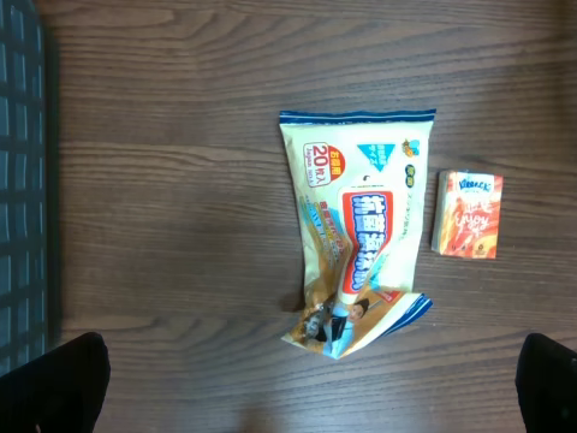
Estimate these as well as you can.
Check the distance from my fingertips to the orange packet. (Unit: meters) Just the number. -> 0.283
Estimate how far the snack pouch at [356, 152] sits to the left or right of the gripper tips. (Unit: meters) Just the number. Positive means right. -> 0.043
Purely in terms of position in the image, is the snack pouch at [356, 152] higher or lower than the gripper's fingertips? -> higher
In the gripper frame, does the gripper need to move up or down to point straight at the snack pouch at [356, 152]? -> down
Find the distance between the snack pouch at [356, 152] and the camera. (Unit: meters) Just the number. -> 0.328
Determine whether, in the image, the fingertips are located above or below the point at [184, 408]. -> above
